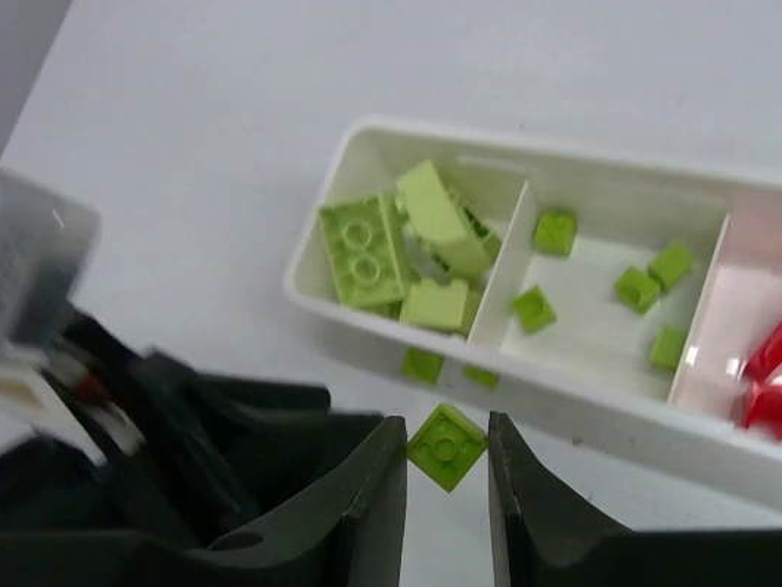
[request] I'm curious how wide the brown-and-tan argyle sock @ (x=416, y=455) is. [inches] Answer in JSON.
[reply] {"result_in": null}
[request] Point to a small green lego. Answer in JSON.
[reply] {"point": [447, 441]}
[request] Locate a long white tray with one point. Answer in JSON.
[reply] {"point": [616, 403]}
